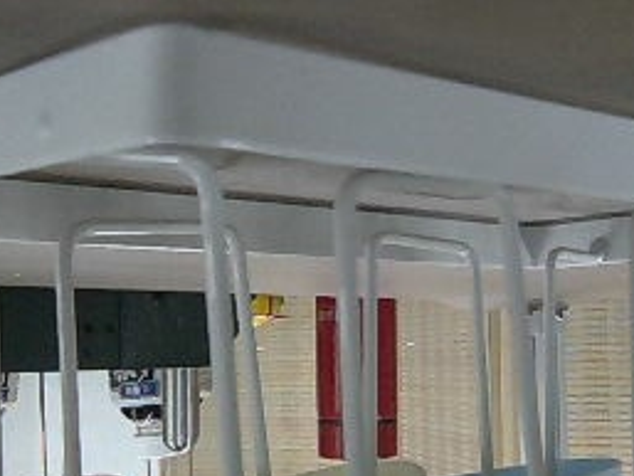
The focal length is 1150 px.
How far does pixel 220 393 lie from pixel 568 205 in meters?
0.180

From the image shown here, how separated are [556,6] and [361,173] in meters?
0.060

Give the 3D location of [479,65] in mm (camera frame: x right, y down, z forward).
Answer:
(23, -24, 159)

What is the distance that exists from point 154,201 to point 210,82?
0.482ft

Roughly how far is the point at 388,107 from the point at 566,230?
219mm

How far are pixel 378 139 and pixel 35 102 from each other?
46 mm

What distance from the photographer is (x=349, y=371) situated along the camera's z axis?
0.181 metres

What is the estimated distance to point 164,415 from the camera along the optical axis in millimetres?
794

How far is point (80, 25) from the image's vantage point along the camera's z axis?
13.9 cm

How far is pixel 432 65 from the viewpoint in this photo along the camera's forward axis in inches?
6.25

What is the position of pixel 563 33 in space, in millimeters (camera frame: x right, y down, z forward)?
(31, -26, 144)

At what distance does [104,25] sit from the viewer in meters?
0.139

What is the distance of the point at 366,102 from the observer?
0.503 feet

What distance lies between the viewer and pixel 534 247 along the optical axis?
0.374 meters

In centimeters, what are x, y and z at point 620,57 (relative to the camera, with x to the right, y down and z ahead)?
(4.2, -2.5, 15.7)

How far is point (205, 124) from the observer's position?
136 millimetres

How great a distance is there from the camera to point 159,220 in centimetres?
28.2
